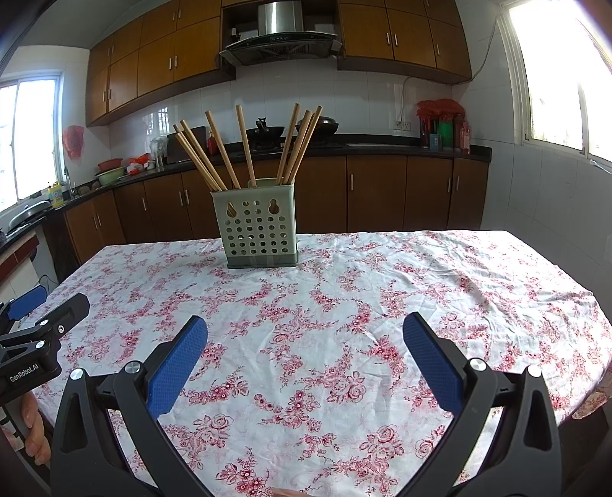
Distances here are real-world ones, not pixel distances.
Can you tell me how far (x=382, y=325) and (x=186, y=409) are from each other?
24.0 centimetres

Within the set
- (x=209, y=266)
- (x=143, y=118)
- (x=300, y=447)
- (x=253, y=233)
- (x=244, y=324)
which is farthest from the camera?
(x=143, y=118)

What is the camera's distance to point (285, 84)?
1.651m

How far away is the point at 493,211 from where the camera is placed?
138.0 centimetres

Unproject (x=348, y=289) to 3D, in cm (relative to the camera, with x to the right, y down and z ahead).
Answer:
(6.4, 6.1, 34.3)

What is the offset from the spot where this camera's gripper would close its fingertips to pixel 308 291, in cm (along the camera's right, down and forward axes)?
(0.4, 2.7, 21.3)

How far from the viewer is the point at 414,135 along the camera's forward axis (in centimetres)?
179.4

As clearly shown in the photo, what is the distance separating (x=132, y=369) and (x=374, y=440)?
0.609ft

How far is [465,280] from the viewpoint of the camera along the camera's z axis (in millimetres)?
319

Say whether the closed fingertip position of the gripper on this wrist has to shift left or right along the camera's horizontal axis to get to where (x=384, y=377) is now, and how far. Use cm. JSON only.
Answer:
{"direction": "right", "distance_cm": 7.8}

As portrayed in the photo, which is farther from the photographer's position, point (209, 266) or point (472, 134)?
point (472, 134)

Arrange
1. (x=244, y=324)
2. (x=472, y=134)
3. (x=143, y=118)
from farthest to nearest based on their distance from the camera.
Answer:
(x=143, y=118), (x=472, y=134), (x=244, y=324)

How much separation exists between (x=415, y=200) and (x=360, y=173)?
441 millimetres

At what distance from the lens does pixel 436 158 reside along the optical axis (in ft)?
4.471

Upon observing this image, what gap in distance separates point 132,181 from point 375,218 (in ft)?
6.206

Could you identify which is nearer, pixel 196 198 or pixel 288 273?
pixel 288 273

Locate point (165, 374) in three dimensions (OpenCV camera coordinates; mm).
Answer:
(-52, 47, 68)

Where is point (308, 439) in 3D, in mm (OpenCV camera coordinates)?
(2, 159, 149)

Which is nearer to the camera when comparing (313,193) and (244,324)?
(244,324)

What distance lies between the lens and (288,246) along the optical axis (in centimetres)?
39.4

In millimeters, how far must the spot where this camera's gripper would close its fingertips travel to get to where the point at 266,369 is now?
134

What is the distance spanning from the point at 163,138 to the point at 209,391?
2327mm

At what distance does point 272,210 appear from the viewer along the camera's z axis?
14.47 inches

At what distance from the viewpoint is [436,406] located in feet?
0.520

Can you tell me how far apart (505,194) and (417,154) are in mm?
742

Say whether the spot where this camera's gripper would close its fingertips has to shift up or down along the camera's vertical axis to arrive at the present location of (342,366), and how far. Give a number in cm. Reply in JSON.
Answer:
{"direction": "down", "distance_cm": 8.5}

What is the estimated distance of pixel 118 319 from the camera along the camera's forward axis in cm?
27.3
